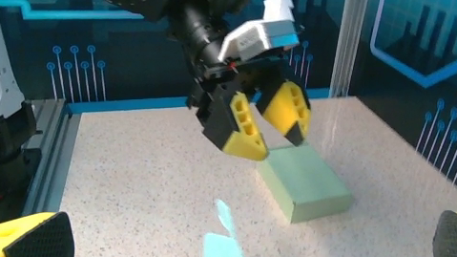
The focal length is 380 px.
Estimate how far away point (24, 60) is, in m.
0.827
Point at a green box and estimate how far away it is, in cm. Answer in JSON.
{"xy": [308, 190], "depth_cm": 60.5}
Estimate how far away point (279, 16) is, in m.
0.328
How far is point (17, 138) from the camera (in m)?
0.553
